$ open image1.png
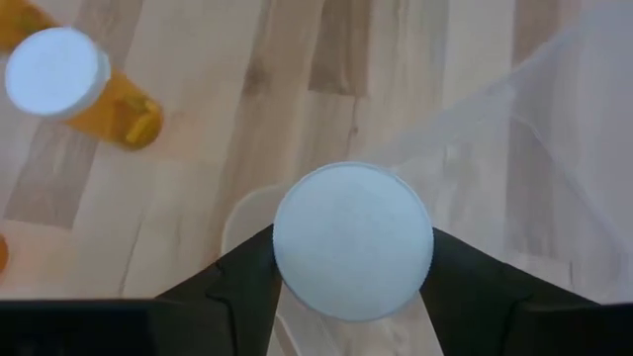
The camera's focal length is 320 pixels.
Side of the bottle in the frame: left.
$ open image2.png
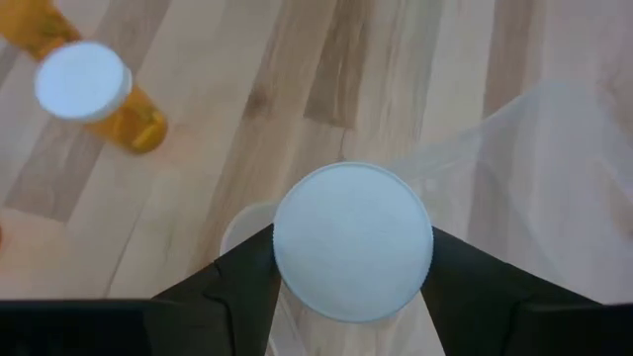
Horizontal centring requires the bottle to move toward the right.
